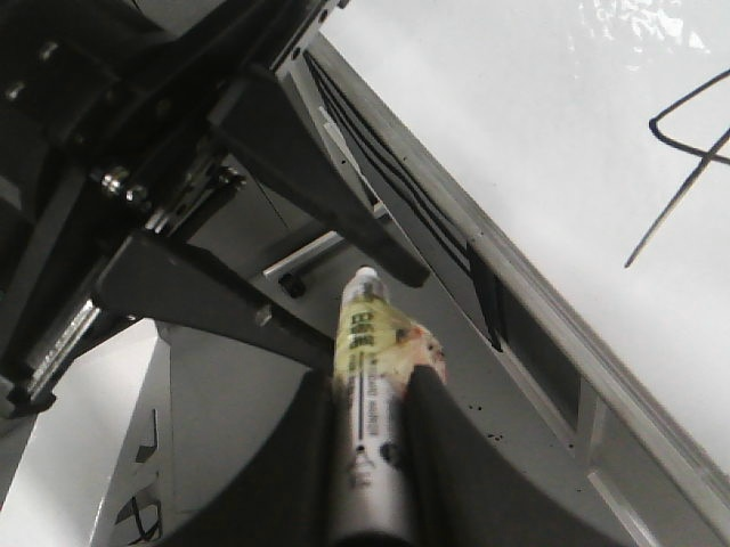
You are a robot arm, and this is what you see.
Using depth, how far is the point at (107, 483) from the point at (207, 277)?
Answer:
The Euclidean distance from the point at (107, 483) to the point at (207, 277) measures 41.3 centimeters.
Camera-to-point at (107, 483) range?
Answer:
The estimated depth of the point at (107, 483) from the camera is 48.2 centimeters.
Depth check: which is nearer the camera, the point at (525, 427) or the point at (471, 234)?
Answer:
Between the point at (525, 427) and the point at (471, 234), the one that comes first in depth is the point at (471, 234).
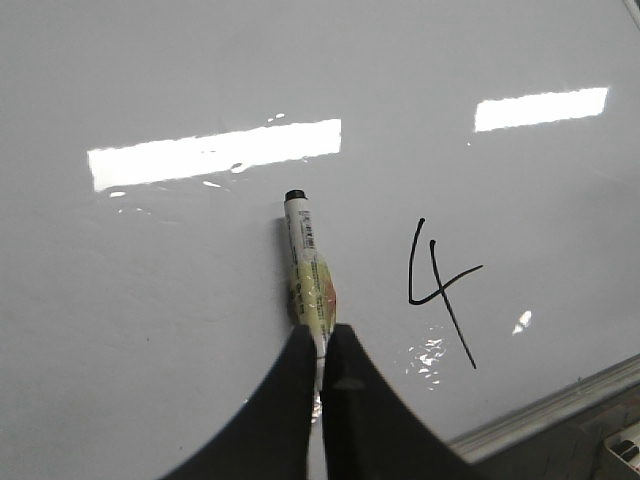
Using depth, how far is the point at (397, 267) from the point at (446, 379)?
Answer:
The Euclidean distance from the point at (397, 267) to the point at (446, 379) measures 7.6 centimeters.
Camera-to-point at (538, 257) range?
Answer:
The estimated depth of the point at (538, 257) from the camera is 37.4 centimeters.
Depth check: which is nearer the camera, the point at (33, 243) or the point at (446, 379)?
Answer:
Between the point at (33, 243) and the point at (446, 379), the one that comes first in depth is the point at (33, 243).
